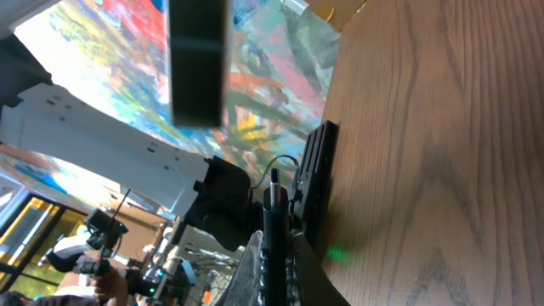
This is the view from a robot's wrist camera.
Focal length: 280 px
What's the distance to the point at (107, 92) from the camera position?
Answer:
130.2 cm
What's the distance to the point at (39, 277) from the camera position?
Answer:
345.0 cm
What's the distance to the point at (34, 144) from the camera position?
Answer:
25.8 cm
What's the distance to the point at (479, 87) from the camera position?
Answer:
24.4 cm
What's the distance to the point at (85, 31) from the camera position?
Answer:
101.0 cm
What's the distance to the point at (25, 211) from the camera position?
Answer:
336.9 cm
